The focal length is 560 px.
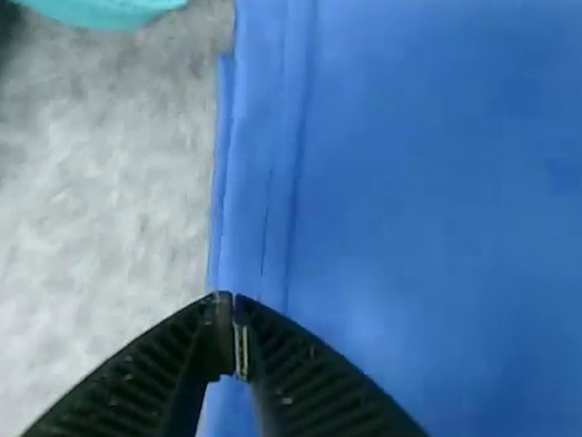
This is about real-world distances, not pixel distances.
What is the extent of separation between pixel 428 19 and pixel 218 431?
0.122 meters

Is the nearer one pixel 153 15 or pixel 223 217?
pixel 153 15

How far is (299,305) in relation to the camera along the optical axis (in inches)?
6.14

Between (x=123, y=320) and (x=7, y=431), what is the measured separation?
4.5 cm

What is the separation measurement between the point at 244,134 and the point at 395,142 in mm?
41

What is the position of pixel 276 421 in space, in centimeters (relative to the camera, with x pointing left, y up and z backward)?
(0.2, -3.2, -9.0)

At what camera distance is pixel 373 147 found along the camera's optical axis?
6.01 inches

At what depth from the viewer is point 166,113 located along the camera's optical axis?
14.7 centimetres

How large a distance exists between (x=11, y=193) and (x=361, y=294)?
0.098 m

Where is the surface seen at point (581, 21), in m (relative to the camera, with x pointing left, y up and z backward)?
(-0.076, 0.051, -0.151)

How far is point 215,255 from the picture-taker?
15.3 centimetres

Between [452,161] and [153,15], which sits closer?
[153,15]

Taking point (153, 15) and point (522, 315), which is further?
point (522, 315)

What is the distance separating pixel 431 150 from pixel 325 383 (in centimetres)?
7.9

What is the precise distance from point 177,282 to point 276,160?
0.043 m

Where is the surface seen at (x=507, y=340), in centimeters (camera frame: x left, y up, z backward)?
(-5.9, -3.3, -15.8)

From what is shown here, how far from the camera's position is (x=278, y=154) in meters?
0.150

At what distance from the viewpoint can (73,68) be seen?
0.143 m

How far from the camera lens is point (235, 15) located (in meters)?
0.145

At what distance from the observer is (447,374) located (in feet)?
0.517

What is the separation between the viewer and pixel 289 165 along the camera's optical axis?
15.1cm
